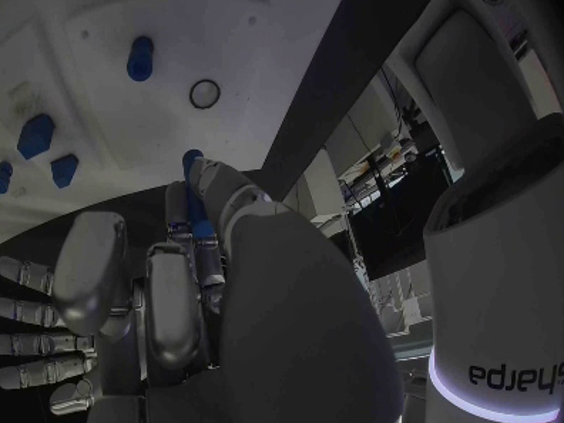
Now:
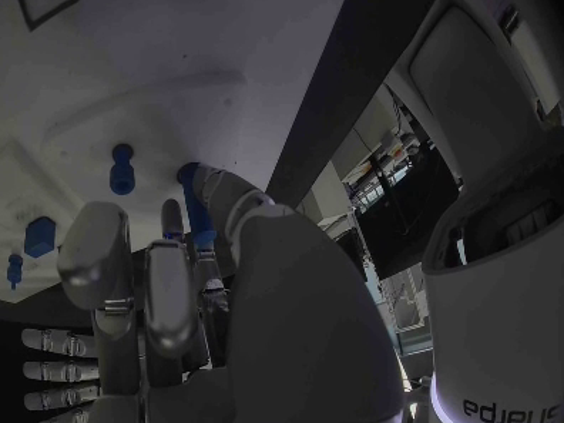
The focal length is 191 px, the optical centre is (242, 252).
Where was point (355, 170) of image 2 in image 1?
[352, 168]
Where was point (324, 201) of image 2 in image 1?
[318, 197]
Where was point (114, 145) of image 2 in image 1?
[137, 36]
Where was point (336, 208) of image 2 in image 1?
[331, 207]
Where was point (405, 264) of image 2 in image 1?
[395, 267]
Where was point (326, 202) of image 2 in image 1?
[321, 199]
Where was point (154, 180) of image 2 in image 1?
[166, 92]
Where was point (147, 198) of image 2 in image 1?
[154, 116]
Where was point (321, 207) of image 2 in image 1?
[315, 202]
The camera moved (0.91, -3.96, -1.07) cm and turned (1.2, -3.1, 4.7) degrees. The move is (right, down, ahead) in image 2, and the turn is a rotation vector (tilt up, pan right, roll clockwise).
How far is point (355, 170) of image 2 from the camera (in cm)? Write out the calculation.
Match in image 1: (352, 168)
Lens distortion: too large to triangulate
Depth: about 84.8 cm
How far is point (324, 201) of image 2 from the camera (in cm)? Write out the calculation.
Match in image 1: (318, 197)
Lens distortion: too large to triangulate
Depth: about 126.9 cm
